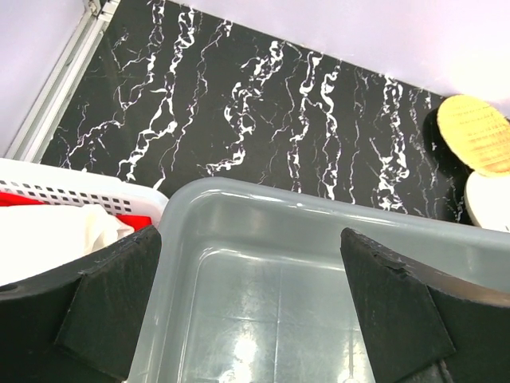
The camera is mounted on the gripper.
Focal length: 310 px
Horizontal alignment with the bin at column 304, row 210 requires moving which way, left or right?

Should be right.

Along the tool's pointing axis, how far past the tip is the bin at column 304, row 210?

Looks like 10 centimetres.

